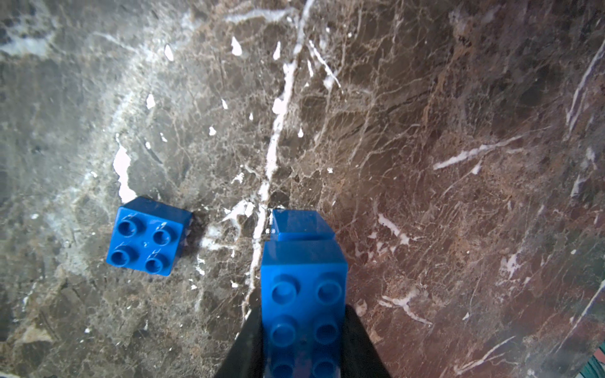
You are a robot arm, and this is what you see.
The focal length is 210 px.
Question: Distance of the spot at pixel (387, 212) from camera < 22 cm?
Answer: yep

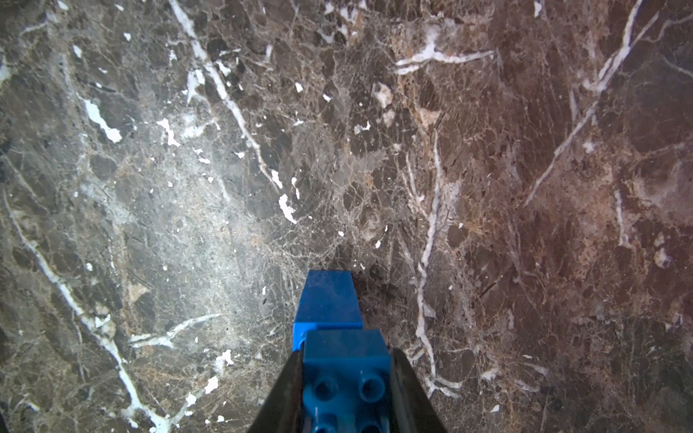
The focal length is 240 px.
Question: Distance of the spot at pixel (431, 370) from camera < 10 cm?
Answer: nope

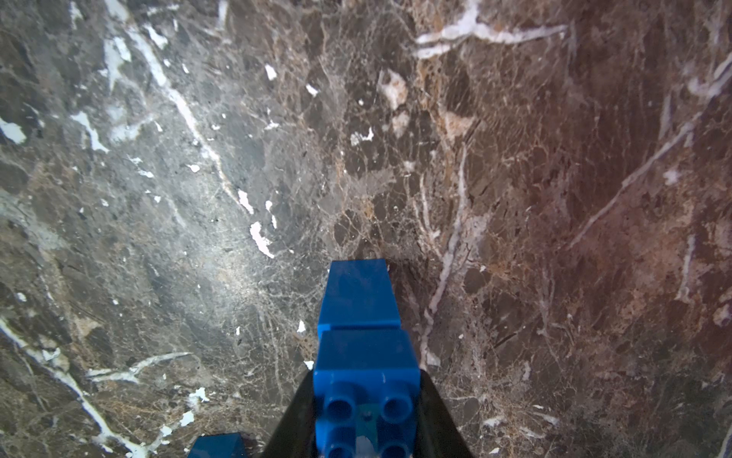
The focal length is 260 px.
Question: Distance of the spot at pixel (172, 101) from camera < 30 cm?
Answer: yep

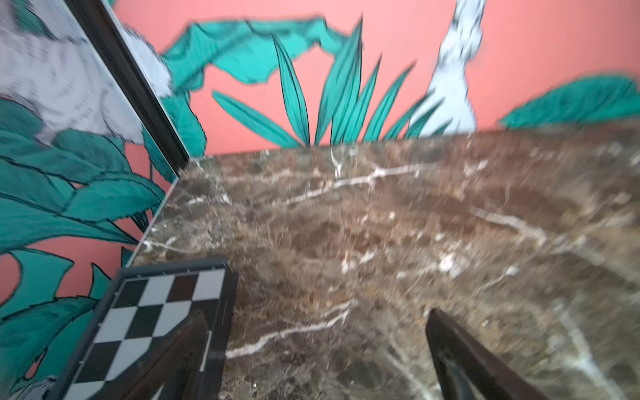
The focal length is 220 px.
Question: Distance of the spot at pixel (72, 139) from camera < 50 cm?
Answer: yep

